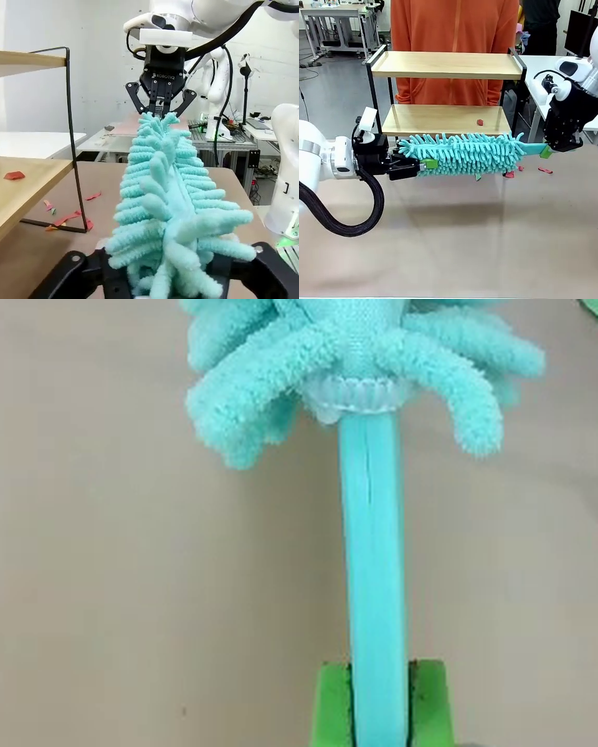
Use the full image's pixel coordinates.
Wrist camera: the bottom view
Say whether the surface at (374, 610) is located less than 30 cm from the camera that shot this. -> Yes.
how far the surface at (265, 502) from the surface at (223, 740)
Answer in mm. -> 121 mm.
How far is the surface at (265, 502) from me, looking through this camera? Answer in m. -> 0.351 m.
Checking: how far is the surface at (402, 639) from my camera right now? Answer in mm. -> 120 mm.
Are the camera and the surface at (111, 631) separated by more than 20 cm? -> Yes.
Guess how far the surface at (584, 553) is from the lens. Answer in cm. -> 35.5 cm.
